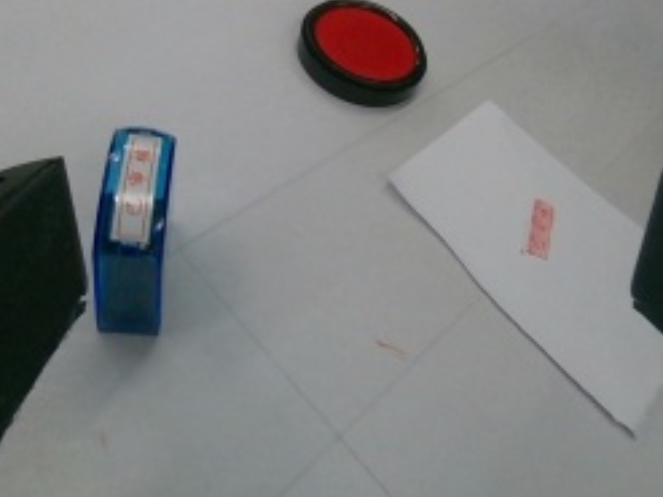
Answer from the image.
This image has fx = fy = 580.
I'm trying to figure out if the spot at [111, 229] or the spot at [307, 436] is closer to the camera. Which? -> the spot at [111, 229]
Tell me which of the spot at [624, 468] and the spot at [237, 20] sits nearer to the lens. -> the spot at [624, 468]
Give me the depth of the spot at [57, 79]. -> 0.247 m
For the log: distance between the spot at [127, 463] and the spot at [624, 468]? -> 0.187 m
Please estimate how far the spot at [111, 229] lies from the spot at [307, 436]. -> 0.096 m
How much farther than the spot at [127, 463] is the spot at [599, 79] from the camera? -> 0.190 m
